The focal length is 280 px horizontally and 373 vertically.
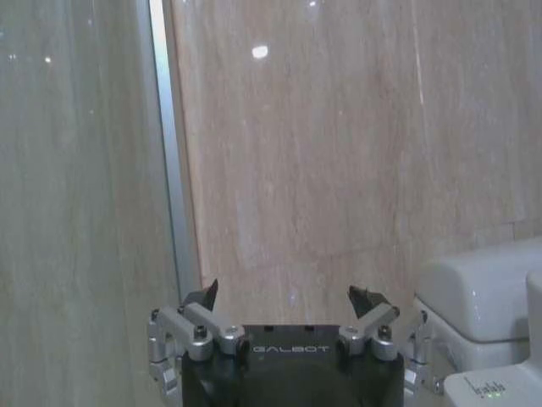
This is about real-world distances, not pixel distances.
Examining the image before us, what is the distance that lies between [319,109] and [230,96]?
0.17 metres

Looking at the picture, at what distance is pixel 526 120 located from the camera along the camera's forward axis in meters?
0.48

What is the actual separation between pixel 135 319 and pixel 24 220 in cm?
24.5

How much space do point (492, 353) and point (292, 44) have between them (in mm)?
459

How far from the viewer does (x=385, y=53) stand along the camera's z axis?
0.49m

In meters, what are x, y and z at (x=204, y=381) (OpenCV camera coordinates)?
(-0.028, 0.051, 0.107)

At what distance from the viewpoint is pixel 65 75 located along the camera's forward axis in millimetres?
490

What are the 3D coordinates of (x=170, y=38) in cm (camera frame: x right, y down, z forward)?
(-19.0, -23.2, 48.8)

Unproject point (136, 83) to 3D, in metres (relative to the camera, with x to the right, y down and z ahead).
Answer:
(-0.250, -0.170, 0.485)

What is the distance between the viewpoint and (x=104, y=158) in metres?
0.49

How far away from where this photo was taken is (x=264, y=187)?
1.637 feet

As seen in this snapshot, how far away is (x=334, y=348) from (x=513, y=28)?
608 mm

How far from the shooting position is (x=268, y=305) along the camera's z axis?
491mm

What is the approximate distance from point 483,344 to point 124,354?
1.807ft

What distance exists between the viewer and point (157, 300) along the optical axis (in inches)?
18.99

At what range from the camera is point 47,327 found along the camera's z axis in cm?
48.8

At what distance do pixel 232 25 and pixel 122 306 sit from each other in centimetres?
43.9

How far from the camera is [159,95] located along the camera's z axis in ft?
1.55
